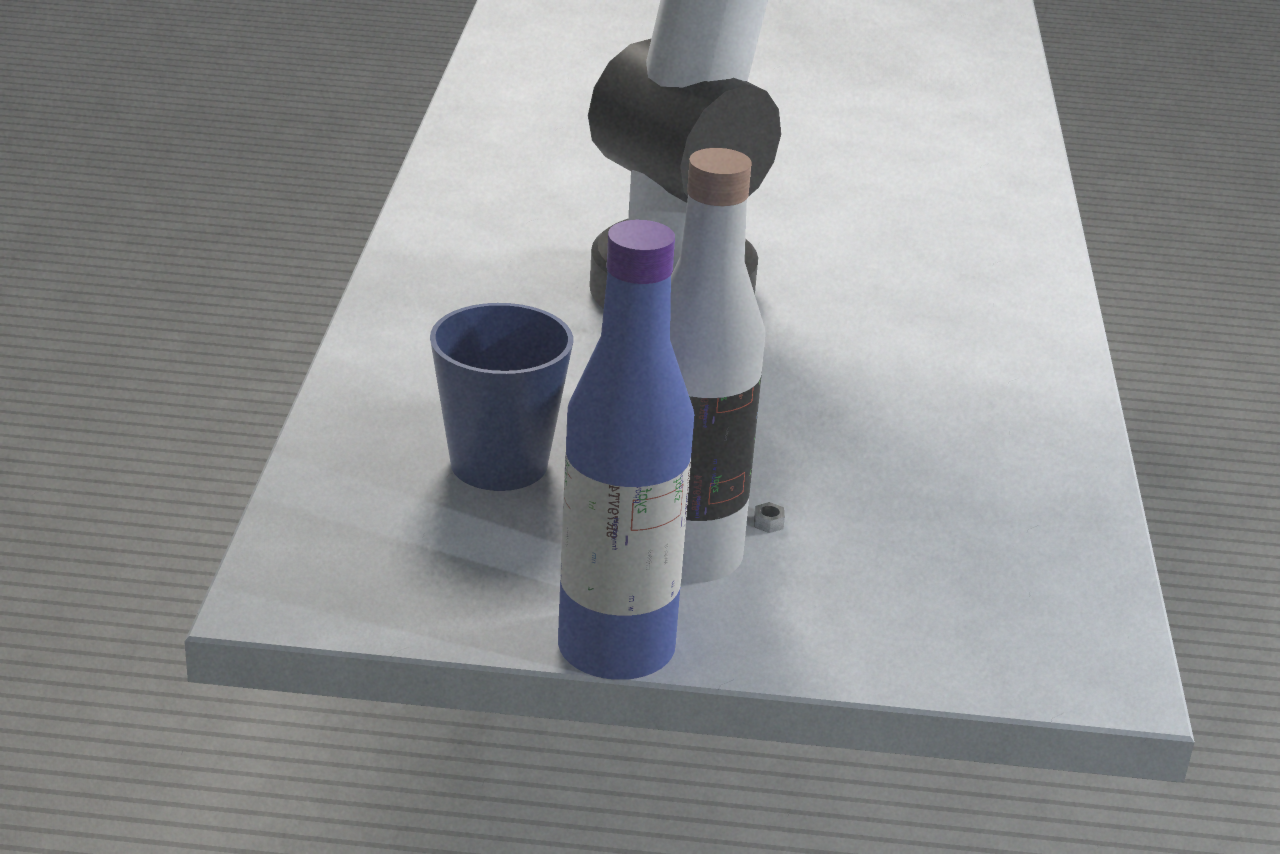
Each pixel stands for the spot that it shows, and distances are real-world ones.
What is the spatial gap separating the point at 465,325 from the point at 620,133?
195 mm

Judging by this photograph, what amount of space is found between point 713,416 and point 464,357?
0.193 meters

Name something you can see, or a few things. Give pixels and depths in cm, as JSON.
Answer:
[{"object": "cup", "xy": [500, 404], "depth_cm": 109.7}]

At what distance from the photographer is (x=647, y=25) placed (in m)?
1.764

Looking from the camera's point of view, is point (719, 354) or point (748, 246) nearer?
point (719, 354)

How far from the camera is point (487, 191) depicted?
1.465m

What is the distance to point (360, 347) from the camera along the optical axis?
1.265 metres

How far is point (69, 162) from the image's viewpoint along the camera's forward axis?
9.810 ft

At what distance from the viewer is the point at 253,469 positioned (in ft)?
7.638

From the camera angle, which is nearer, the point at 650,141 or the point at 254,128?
the point at 650,141

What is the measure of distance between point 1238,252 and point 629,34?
149.6cm

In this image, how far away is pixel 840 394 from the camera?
124.8 centimetres

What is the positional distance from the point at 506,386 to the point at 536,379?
0.017m

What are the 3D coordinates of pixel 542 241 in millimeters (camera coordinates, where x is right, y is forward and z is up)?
(-68, 1402, 129)

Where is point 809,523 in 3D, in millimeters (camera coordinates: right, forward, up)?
(95, 1127, -54)

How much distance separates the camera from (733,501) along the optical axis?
105.5cm

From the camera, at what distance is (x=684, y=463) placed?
95.3cm
